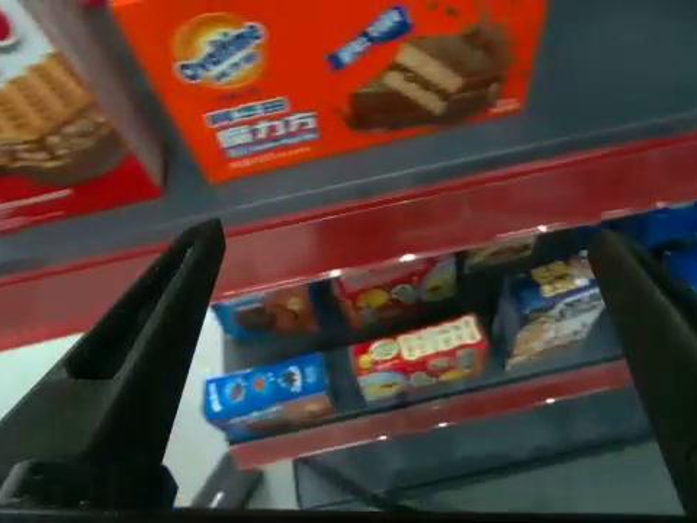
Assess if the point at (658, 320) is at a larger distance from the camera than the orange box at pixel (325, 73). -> No
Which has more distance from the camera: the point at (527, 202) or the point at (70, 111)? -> The point at (527, 202), by depth.
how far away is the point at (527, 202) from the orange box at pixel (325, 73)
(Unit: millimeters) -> Close to 120 millimetres.
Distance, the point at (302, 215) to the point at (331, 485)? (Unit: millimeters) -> About 835 millimetres.
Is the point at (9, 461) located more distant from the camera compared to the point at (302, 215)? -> No
